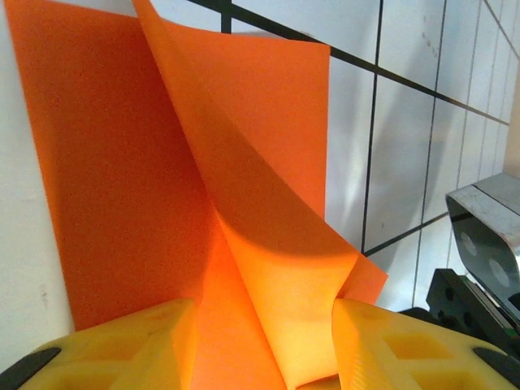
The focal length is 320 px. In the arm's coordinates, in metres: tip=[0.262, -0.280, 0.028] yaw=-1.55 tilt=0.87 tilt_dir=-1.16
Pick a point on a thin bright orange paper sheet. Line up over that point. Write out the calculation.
Thin bright orange paper sheet: at (210, 218)
Where the gripper would land: (223, 295)
Offset right in the image ~ -0.004 m
Offset up in the image ~ 0.026 m
Image right, in the arm's axes = (cos(yaw), sin(yaw)) = (cos(-1.55), sin(-1.55)) = (0.021, -1.000)
Image up, in the arm's axes = (-sin(yaw), cos(yaw)) = (1.000, 0.021)
Move = offset right * image right + offset up * image up = -0.004 * (0.021, -1.000) + 0.026 * (1.000, 0.021) = (0.026, 0.005) m
New position = tip + move = (0.262, -0.280) + (0.026, 0.005) = (0.288, -0.275) m
Length of the move = sqrt(0.026**2 + 0.005**2) = 0.026 m
Lined up before moving (within 0.02 m)? 0.026 >= 0.02, so no
